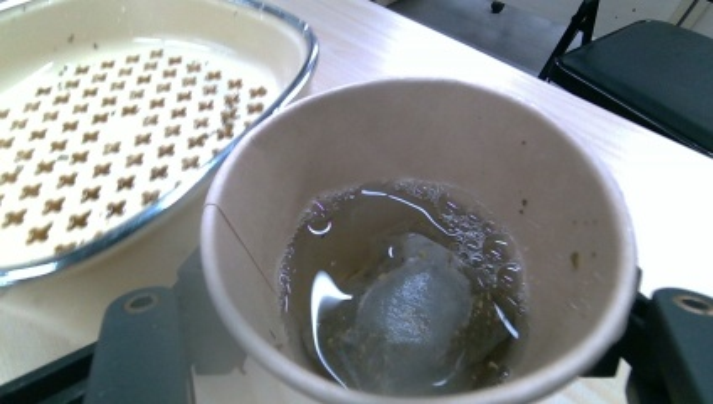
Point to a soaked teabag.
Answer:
[412,317]

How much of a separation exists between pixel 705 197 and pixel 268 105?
0.311 meters

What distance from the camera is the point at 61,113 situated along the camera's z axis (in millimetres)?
151

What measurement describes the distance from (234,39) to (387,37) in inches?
10.56

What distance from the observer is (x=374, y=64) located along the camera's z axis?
1.194 feet

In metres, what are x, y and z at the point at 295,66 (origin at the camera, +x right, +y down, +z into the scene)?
(-0.024, -0.054, 0.147)

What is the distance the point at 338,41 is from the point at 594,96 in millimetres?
689

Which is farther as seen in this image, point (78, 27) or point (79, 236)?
point (78, 27)

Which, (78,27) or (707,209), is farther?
(707,209)

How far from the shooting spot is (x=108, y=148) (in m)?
0.138

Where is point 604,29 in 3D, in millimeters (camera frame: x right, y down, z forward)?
(822, -569, 1199)

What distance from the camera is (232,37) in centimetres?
16.9

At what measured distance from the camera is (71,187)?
12.6 cm

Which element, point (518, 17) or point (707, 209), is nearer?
point (707, 209)

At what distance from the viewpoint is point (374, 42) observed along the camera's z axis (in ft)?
1.287

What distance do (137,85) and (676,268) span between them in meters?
0.320

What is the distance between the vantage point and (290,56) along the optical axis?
15.0 centimetres

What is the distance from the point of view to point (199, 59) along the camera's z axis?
0.578 ft
